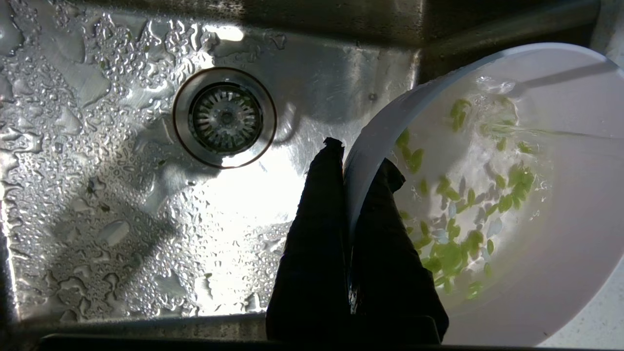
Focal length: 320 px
Question: Does the drain at x=224, y=110 fit in 0.19 m of space side to side? Return a boolean.
Answer: true

Question: Report the depth value at the drain at x=224, y=110. Round it.
Answer: 0.39 m

